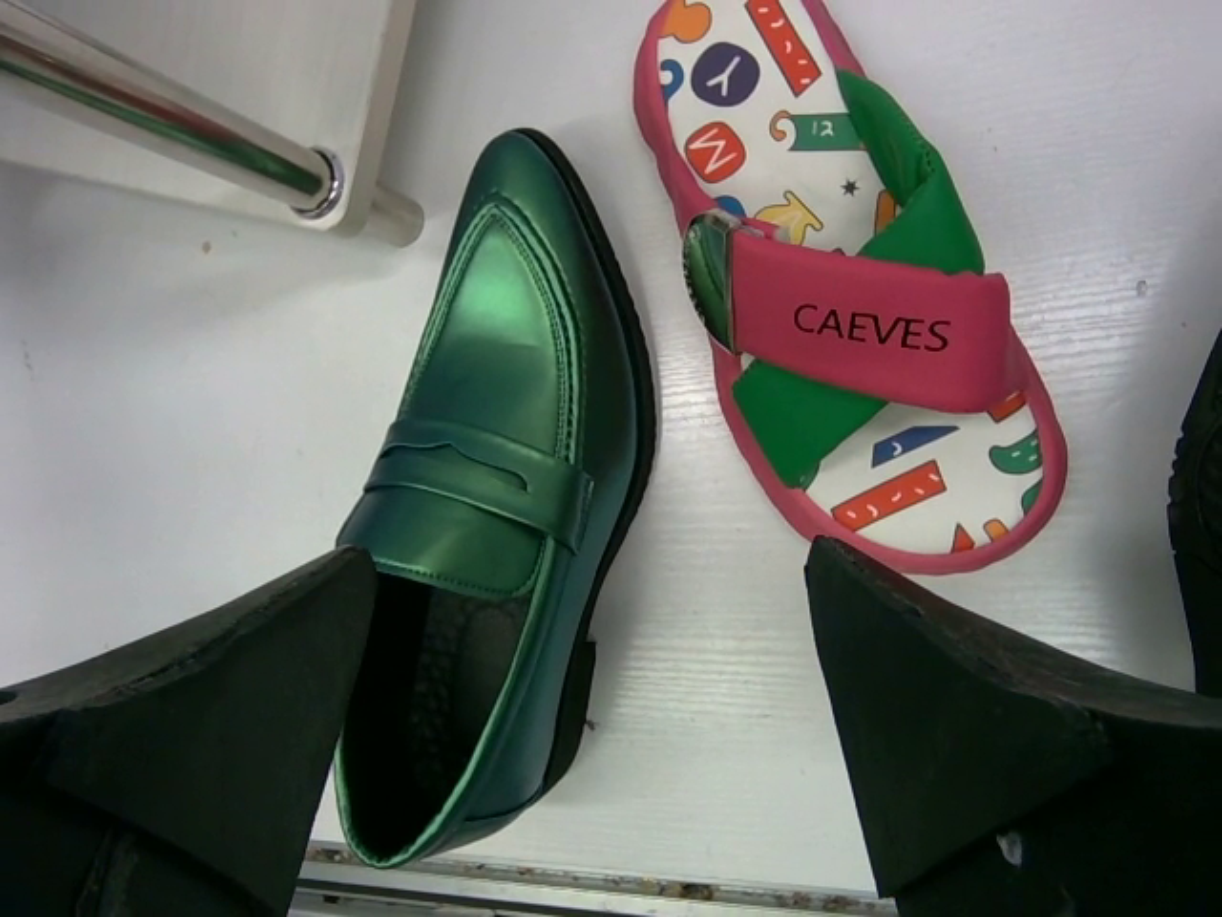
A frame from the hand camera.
In terms of the image's left and right, which way does the flip-flop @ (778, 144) go to reach the glossy dark green loafer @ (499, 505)? Answer: left
To head to the flip-flop, should the glossy dark green loafer move down or up in the image? Answer: up
Does the glossy dark green loafer have a width above 0.07 metres? Answer: yes
